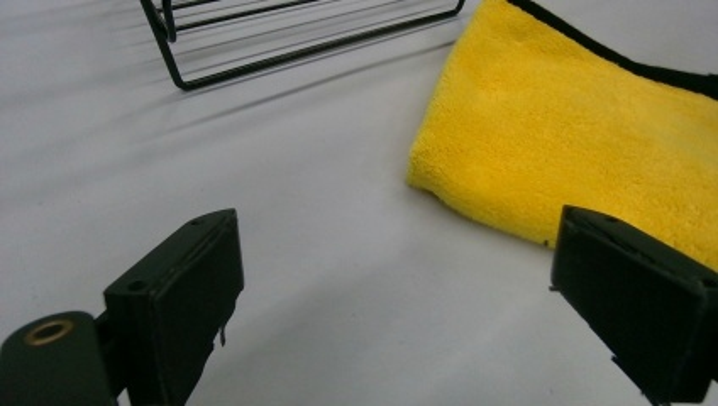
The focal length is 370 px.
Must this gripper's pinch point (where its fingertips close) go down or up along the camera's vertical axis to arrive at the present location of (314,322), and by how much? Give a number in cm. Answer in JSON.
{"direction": "down", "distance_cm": 3.5}

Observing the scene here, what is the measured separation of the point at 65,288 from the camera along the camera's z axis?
0.405ft

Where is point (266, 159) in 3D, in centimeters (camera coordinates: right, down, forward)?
(-4.1, -1.9, 16.5)

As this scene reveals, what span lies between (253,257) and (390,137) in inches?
3.48

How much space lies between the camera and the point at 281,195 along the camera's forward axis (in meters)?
0.155

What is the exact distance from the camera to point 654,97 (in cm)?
20.9

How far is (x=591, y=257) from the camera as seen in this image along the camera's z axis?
8.0 centimetres

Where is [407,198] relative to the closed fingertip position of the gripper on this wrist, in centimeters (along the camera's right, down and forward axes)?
(1.1, -0.8, 4.8)

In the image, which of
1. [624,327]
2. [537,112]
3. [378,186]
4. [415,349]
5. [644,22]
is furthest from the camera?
[644,22]

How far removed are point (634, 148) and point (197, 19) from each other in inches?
10.01

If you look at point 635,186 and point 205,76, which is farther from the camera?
point 205,76

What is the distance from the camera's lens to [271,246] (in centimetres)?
14.1

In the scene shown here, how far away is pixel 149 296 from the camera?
2.29 inches

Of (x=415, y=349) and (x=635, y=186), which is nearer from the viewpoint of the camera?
(x=415, y=349)

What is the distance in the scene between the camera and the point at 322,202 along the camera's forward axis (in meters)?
0.156

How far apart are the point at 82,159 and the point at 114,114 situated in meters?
0.029

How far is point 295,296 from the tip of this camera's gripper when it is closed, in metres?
0.046

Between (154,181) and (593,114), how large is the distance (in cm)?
21.4

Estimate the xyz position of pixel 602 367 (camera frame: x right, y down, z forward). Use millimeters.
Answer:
(85, 58, 127)

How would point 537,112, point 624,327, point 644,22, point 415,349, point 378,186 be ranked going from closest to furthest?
point 624,327, point 415,349, point 378,186, point 537,112, point 644,22

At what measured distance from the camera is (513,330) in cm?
13.2

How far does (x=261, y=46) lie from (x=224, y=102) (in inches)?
2.08

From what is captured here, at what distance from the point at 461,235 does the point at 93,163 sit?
0.520 feet

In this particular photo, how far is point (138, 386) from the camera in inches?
2.42

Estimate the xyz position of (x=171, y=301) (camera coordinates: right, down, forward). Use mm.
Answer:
(-32, 17, 63)

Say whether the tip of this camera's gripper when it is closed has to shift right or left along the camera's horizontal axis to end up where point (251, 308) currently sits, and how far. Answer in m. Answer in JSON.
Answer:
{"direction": "left", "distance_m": 0.047}

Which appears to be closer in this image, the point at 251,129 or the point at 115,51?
the point at 251,129
